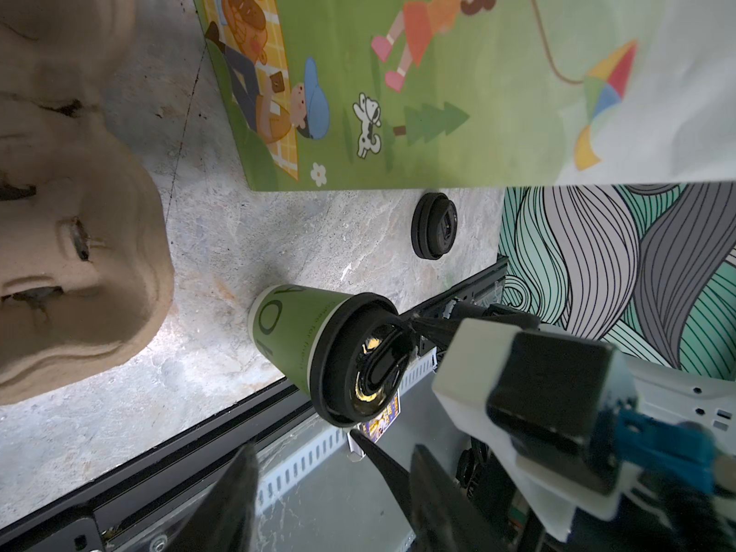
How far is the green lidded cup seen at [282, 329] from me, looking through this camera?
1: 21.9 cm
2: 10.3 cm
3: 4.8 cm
1
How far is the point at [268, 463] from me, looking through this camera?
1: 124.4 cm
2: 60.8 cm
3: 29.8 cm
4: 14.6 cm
3
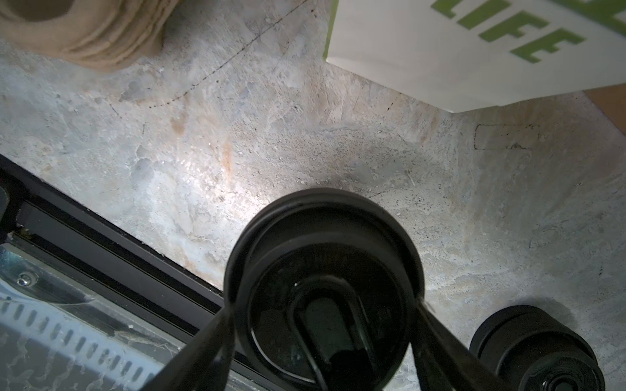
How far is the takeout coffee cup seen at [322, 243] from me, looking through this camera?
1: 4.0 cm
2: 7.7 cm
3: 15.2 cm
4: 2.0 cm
2
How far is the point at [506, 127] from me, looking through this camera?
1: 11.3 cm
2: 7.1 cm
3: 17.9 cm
3
